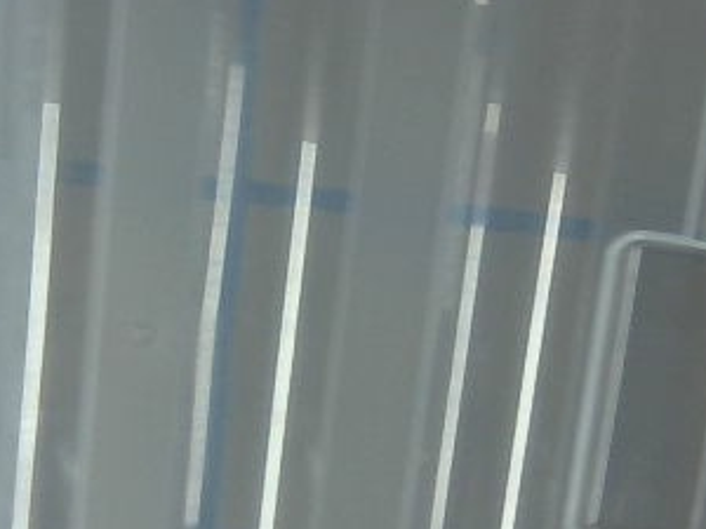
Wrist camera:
Measured from the camera, the spot at [281, 400] is 47.3cm away.
The distance of the spot at [678, 492] from the spot at [361, 161] is about 20.4cm.
The depth of the spot at [678, 492] is 48.3cm.
Along the camera's viewing axis, the spot at [356, 48] is 44.2cm out.
